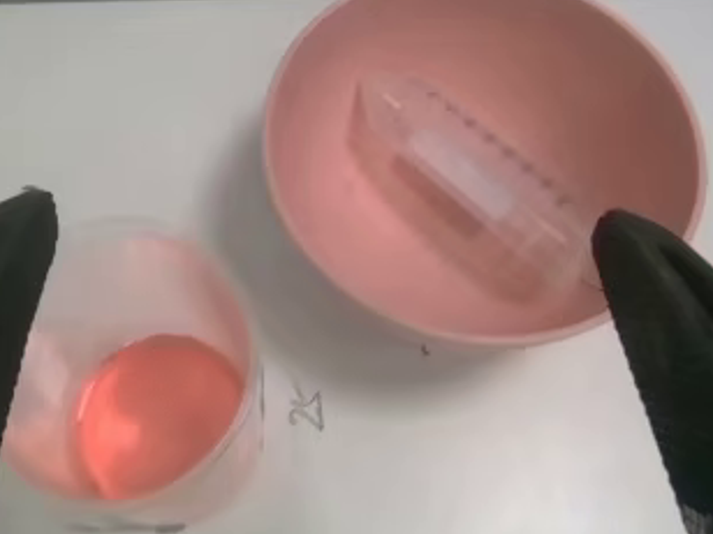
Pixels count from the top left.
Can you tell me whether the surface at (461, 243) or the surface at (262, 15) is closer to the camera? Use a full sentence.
Between the surface at (262, 15) and the surface at (461, 243), the nearer to the camera turns out to be the surface at (461, 243).
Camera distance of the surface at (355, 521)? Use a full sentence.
In this image, the depth of the surface at (355, 521) is roughly 28.0 centimetres.
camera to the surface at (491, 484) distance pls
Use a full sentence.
Relative to the camera, the surface at (491, 484) sits at a depth of 29.1 centimetres.
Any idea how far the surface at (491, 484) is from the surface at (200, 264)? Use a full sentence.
The segment joining the surface at (491, 484) and the surface at (200, 264) has a length of 14.4 centimetres.
